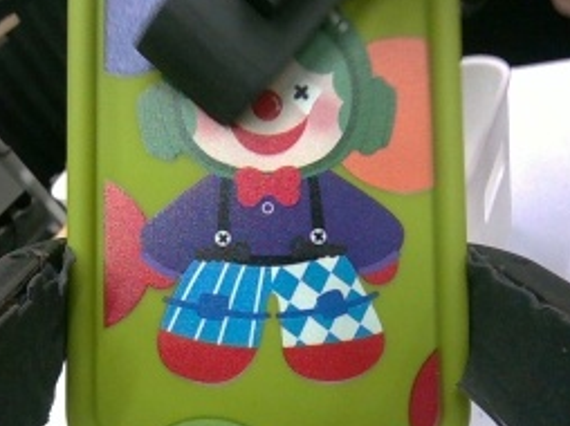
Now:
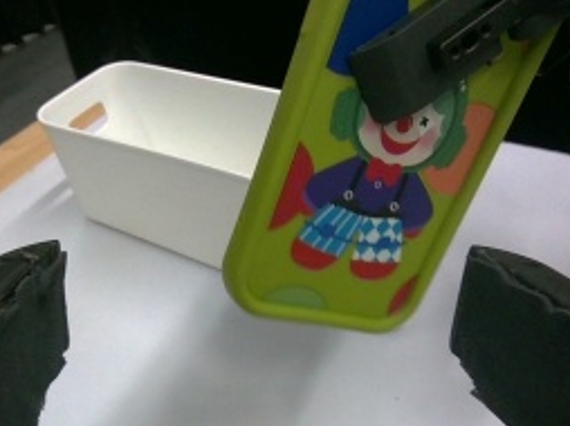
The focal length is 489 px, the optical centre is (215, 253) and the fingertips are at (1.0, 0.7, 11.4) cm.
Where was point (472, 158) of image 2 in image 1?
[426, 117]
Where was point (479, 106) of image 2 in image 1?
[388, 42]
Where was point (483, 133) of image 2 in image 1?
[423, 76]
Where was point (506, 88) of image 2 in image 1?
[423, 2]
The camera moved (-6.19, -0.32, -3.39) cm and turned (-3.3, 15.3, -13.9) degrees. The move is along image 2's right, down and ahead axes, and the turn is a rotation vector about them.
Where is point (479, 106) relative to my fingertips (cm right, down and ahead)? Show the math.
Match in image 1: (388, 42)
Lens distortion: small
Corrected for the turn = (388, 42) rotated by (3.3, -15.3, 13.9) degrees = (300, 54)
Shift in x = 300 − 479 = -179 px
Pixels from centre = 300 − 215 = 85 px
Depth = (focal length × move right − pixels from centre × move ahead) ÷ shift = (489 × (-6.19) − 85 × (-3.39)) ÷ (-179) = (-3026.91 − (-288.15)) ÷ (-179) = -2738.76 ÷ (-179) = 15.3 cm
Right of the camera = (x − centre x) × depth ÷ focal length = (479 − 215) × 15.3 ÷ 489 = 8.3 cm
Down from the camera = (y − centre y) × depth ÷ focal length = (106 − 253) × 15.3 ÷ 489 = -4.6 cm
Offset = (right, down, depth) − fingertips = (8.3, -4.6, 15.3) − (1.0, 0.7, 11.4) = (7.3, -5.3, 3.9) cm
If I closed now, would that point be between the fingertips? no
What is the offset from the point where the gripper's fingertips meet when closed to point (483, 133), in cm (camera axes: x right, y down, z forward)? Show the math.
Match in image 1: (423, 76)
Lens distortion: small
Corrected for the turn = (423, 76) rotated by (3.3, -15.3, 13.9) degrees = (321, 97)
Shift in x = 321 − 483 = -162 px
Pixels from centre = 321 − 215 = 106 px
Depth = (focal length × move right − pixels from centre × move ahead) ÷ shift = (489 × (-6.19) − 106 × (-3.39)) ÷ (-162) = (-3026.91 − (-359.34)) ÷ (-162) = -2667.57 ÷ (-162) = 16.5 cm
Right of the camera = (x − centre x) × depth ÷ focal length = (483 − 215) × 16.5 ÷ 489 = 9.0 cm
Down from the camera = (y − centre y) × depth ÷ focal length = (133 − 253) × 16.5 ÷ 489 = -4.0 cm
Offset = (right, down, depth) − fingertips = (9.0, -4.0, 16.5) − (1.0, 0.7, 11.4) = (8.0, -4.7, 5.1) cm
If I closed now, would that point be between the fingertips? no
